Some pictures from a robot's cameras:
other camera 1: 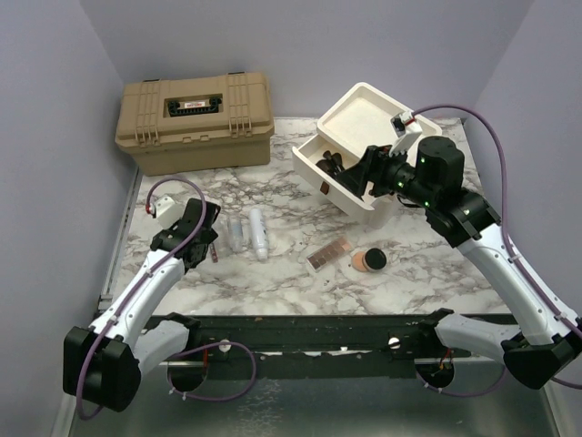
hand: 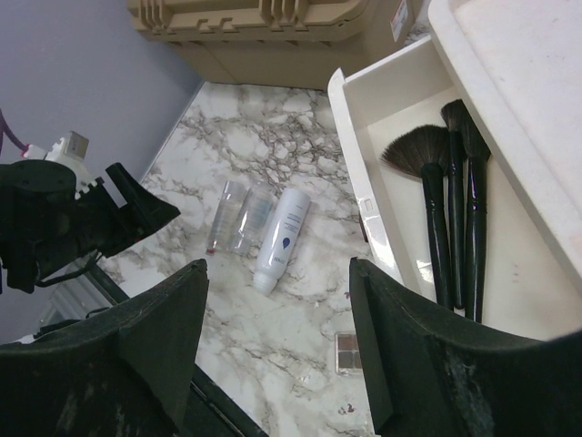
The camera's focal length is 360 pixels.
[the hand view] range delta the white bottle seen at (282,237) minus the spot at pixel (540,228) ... 315mm.
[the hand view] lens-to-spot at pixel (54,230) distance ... 355mm.
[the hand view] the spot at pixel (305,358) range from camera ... 472mm.
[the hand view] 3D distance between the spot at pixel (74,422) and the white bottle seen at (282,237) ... 443mm.
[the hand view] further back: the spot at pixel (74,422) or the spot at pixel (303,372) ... The spot at pixel (303,372).
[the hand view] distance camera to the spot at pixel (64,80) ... 628mm.
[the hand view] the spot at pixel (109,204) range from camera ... 427mm.
